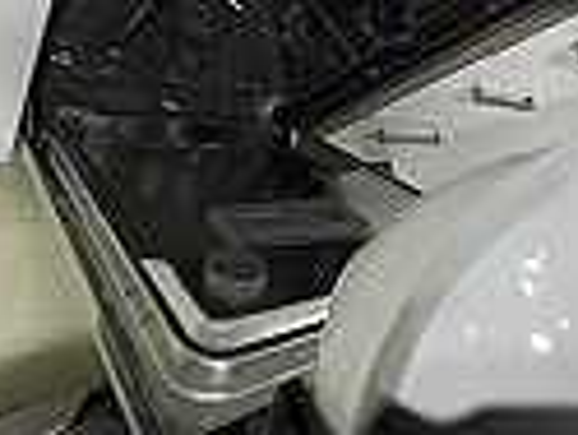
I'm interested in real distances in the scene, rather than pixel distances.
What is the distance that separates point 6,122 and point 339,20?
64.4cm

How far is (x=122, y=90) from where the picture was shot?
0.80 meters

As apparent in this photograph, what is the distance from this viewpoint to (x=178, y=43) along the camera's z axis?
895mm

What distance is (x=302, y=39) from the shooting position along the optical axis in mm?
943

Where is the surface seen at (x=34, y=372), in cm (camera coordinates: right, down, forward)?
(-49.7, 30.4, 78.1)

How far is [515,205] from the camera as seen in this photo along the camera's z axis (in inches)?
6.75

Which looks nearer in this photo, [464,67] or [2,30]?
[2,30]

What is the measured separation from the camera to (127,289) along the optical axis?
339mm

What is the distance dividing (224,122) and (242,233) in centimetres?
56.8

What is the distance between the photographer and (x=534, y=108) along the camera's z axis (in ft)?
3.25

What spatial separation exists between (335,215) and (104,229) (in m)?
0.28

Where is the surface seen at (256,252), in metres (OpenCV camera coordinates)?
(-0.033, 0.035, 0.419)

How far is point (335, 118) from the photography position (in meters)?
0.93

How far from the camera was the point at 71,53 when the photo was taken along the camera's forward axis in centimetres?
73.5

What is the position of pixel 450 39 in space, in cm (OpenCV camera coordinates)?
(26.5, -29.4, 71.6)

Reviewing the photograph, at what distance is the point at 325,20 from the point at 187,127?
37.3 cm

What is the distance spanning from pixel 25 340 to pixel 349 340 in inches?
32.95

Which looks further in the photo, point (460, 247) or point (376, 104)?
point (376, 104)

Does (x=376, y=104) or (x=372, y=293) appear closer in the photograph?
(x=372, y=293)

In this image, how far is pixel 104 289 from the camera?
0.37 m

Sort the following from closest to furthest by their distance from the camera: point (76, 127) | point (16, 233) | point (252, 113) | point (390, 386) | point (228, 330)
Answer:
1. point (390, 386)
2. point (228, 330)
3. point (76, 127)
4. point (16, 233)
5. point (252, 113)

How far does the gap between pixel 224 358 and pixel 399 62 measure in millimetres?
675

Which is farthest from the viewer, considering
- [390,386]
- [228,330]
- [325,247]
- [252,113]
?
[252,113]
